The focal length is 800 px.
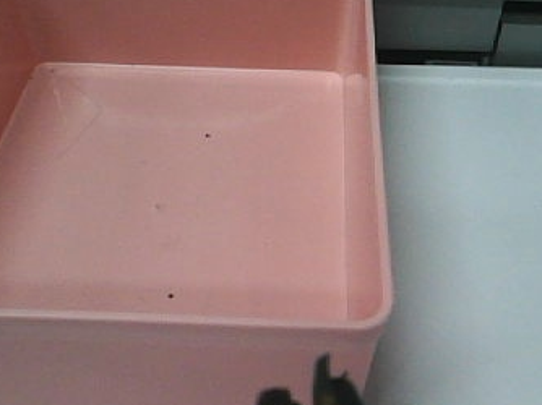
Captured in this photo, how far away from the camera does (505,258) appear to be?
447 millimetres

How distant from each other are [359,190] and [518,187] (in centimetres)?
13.9

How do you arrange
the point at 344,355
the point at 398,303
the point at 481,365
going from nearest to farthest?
the point at 344,355 → the point at 481,365 → the point at 398,303

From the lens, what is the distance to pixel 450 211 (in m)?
0.475

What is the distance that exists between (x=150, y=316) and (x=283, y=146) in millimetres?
245

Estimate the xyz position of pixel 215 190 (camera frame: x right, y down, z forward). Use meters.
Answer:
(-0.034, -0.007, 0.484)

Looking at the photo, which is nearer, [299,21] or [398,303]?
[398,303]

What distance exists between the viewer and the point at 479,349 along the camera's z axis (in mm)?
402

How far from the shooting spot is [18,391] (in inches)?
12.92

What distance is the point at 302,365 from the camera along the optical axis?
30.3cm

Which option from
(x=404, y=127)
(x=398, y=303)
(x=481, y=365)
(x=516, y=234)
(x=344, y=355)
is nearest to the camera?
(x=344, y=355)

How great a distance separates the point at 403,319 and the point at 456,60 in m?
0.258

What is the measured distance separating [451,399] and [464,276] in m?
0.081

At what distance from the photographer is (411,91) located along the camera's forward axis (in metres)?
0.562

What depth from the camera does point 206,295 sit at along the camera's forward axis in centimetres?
42.4

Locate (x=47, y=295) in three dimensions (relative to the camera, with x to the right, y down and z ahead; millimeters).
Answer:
(-118, 49, 425)

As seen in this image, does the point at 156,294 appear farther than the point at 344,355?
Yes

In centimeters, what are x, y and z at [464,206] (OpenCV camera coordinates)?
(11.7, 0.2, 47.8)

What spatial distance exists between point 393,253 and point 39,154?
0.754 ft

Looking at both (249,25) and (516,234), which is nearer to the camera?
(516,234)

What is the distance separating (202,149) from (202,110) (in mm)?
40

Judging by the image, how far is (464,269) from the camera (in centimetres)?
44.1

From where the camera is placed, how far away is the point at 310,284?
43.1 cm
